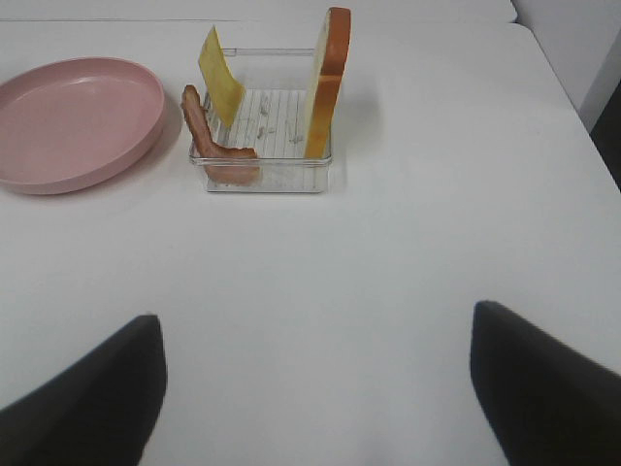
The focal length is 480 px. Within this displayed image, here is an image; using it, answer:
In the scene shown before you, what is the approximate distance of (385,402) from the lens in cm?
34.4

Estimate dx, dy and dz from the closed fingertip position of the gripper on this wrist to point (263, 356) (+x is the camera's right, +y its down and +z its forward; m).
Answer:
(-0.036, 0.076, 0.247)

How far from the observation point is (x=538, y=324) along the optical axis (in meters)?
0.383

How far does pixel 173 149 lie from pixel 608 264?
16.98 inches

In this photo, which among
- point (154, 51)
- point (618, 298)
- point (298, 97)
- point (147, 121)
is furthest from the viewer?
point (154, 51)

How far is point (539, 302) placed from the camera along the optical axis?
1.297 ft

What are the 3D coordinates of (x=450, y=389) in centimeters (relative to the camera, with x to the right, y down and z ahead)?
(10.0, 12.5, 35.0)

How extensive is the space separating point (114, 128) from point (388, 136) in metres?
0.300

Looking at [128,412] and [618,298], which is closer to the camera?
[128,412]

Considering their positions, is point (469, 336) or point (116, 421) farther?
point (469, 336)

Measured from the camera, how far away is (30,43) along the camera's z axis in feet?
2.162

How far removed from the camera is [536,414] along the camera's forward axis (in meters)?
0.092

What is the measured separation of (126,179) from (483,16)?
21.10 inches

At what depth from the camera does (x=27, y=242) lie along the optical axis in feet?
1.453

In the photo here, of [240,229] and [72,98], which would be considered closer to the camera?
[240,229]

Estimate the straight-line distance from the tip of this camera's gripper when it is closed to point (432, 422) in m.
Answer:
0.256

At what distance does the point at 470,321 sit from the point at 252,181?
231 mm

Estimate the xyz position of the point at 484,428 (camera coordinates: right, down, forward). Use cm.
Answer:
(11.8, 14.5, 33.2)

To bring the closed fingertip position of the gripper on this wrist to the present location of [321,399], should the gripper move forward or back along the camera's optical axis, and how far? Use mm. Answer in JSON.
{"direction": "forward", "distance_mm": 226}

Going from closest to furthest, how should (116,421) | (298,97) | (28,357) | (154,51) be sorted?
(116,421), (28,357), (298,97), (154,51)

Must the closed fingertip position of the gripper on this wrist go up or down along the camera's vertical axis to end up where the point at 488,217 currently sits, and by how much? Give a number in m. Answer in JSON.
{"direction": "up", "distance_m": 0.028}

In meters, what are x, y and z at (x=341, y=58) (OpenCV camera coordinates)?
(0.026, -0.134, 0.416)

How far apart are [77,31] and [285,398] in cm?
59.0

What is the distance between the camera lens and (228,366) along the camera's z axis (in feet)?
1.194

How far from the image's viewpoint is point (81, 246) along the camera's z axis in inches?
17.28

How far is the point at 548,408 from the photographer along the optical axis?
8.7cm

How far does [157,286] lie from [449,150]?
0.323m
